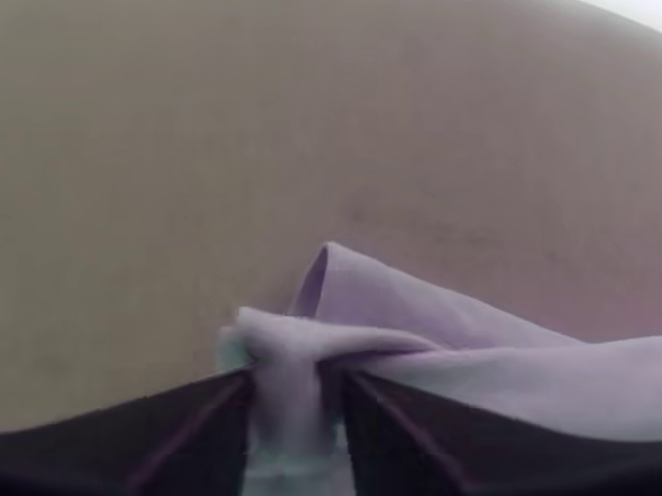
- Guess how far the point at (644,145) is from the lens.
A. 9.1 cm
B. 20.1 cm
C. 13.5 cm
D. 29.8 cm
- B.
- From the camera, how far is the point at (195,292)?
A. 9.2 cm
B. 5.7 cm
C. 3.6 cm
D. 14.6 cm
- D.
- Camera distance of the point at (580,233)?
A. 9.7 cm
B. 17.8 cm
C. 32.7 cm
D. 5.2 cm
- B.
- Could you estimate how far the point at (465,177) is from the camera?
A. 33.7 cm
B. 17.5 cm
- B.
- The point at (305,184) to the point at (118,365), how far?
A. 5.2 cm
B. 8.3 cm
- B.
